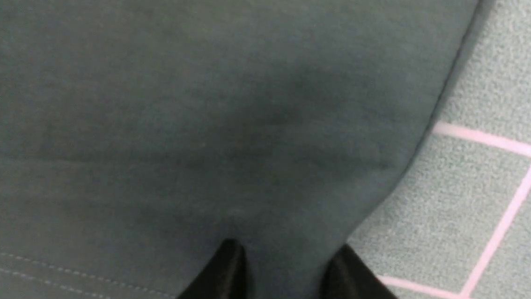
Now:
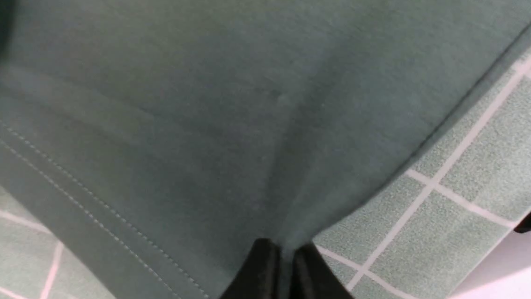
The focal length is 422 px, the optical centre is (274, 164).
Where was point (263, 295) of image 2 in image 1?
on the gripper
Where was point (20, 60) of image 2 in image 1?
out of view
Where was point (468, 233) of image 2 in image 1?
out of view
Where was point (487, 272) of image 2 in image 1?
out of view
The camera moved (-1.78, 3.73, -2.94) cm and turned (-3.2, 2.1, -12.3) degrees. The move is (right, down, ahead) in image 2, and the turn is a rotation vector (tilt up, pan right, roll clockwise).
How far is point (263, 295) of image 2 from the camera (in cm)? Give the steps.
Same point in image 1: it moves with the camera, so can't triangulate
Estimated depth ≈ 8.5 cm
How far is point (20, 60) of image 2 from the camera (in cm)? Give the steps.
Same point in image 1: out of view, so can't triangulate
Estimated depth ≈ 15.5 cm
